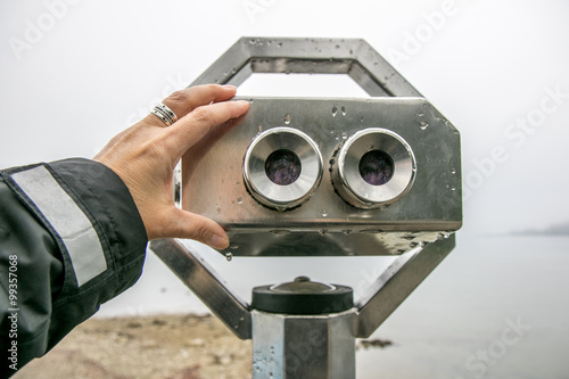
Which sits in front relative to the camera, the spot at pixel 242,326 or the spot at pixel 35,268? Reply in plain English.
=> The spot at pixel 35,268 is closer.
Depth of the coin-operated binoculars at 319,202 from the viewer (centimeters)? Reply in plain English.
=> Depth: 61.4 cm.
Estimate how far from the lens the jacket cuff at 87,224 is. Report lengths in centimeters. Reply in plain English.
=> Approximately 52.9 cm.
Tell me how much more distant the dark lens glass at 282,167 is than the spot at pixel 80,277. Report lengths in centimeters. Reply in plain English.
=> About 8.2 cm further away.
